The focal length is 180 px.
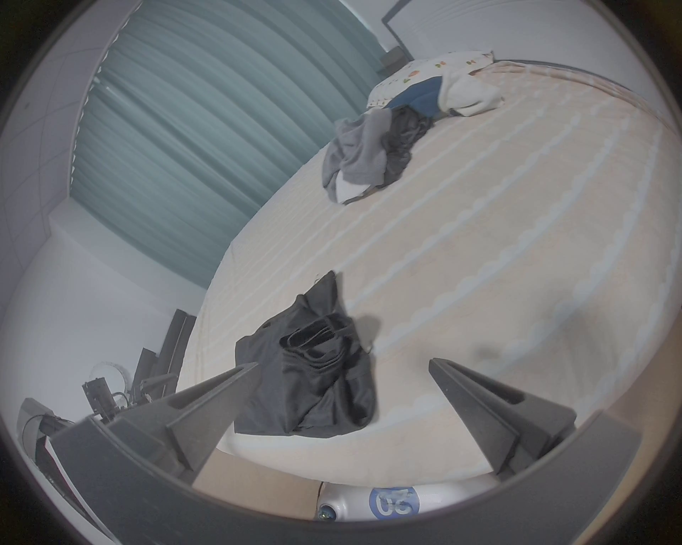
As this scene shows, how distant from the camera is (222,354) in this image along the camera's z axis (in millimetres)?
466

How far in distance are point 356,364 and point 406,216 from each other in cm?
22.0

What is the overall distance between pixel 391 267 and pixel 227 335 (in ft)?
1.75

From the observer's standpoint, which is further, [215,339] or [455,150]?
[215,339]

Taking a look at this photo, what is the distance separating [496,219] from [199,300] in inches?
115.69

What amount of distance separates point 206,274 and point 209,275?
46mm

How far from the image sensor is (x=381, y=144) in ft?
1.07

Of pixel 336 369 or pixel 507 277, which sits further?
pixel 336 369

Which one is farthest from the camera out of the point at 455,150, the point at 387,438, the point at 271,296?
the point at 271,296

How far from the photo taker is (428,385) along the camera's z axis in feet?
0.46

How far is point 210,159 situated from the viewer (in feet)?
3.98

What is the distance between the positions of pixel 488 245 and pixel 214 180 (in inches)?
76.42

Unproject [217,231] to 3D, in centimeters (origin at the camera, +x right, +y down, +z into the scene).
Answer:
(-131.5, -44.7, 171.9)

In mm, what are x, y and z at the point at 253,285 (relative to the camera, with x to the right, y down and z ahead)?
(-270, 40, 540)

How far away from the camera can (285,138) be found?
1.23m

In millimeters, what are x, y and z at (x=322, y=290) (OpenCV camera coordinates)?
(-29, 28, 287)

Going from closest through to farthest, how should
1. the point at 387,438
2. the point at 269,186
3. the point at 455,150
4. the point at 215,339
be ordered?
the point at 387,438, the point at 455,150, the point at 215,339, the point at 269,186

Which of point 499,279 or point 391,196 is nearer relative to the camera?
point 499,279

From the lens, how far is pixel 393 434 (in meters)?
0.13

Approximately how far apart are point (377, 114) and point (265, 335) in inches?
19.61

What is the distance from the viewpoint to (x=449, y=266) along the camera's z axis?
0.608 feet

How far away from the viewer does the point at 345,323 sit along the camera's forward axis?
21.8cm

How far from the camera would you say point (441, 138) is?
306 millimetres
